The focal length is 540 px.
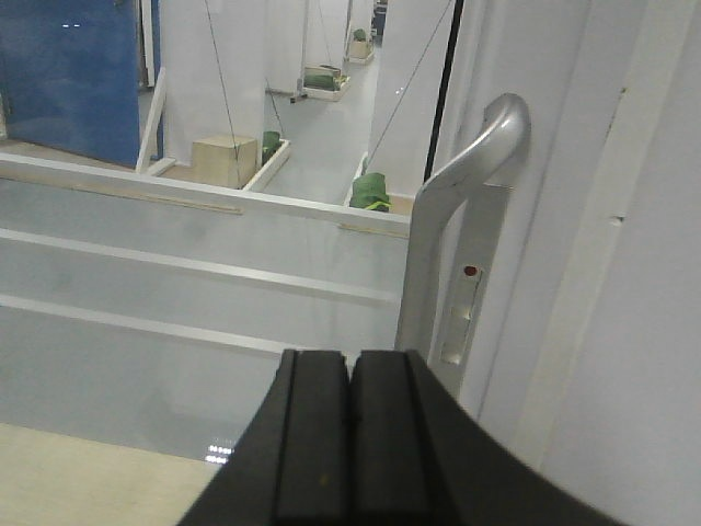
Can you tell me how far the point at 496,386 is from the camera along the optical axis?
40.6 centimetres

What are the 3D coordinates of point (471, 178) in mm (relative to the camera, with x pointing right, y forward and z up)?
(81, 344, 44)

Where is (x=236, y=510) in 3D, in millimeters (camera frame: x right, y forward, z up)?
(-14, 70, -34)

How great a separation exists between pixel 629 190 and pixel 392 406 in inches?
12.67

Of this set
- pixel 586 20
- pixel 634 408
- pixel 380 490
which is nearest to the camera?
pixel 380 490

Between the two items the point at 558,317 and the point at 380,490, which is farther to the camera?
the point at 558,317

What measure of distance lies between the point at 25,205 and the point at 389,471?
0.458 metres

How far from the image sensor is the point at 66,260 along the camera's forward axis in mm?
439

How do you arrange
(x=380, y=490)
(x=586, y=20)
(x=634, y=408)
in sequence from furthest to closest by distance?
(x=634, y=408) → (x=586, y=20) → (x=380, y=490)

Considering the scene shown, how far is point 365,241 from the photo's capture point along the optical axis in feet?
1.406

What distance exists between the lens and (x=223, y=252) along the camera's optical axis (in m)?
0.434

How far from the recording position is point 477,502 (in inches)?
2.69

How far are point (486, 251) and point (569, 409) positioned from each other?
0.139 meters

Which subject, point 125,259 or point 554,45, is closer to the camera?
point 554,45

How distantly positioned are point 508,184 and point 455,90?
0.250 ft

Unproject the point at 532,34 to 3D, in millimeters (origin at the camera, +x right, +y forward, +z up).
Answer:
(117, 336, 132)

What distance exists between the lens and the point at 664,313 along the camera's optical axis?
0.378 m

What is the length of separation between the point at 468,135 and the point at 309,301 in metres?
0.183

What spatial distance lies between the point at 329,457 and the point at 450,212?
0.296m

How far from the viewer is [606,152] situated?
352 millimetres

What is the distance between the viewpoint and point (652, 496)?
436 millimetres

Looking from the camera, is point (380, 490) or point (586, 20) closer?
point (380, 490)

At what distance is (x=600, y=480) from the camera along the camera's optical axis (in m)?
0.443
